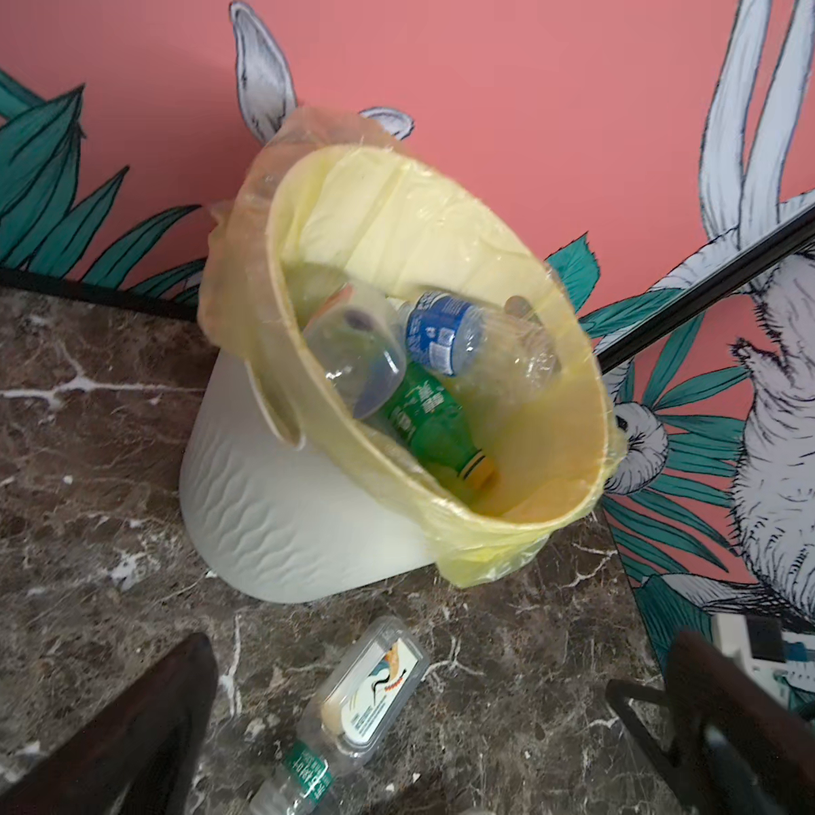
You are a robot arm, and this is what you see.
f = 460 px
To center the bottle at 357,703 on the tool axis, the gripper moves 62 millimetres to the left and 291 millimetres down.
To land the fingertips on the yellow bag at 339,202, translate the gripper 67 millimetres to the left, 54 millimetres up and 296 millimetres forward.
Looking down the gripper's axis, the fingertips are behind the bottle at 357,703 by 168 millimetres.
